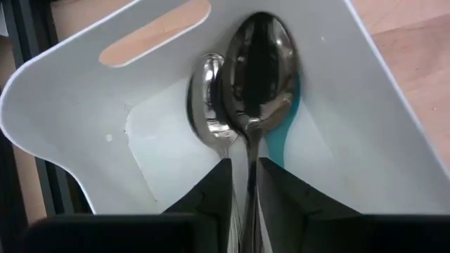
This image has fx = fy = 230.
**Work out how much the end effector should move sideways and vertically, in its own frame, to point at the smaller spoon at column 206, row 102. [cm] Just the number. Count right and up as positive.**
[-2.2, 2.4]

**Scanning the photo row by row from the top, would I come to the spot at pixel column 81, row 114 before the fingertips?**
yes

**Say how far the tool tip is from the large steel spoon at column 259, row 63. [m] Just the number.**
0.059

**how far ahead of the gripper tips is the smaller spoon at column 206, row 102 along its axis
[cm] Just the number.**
3.4

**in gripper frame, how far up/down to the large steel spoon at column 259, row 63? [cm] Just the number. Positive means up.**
4.6

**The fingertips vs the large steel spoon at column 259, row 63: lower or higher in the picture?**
lower

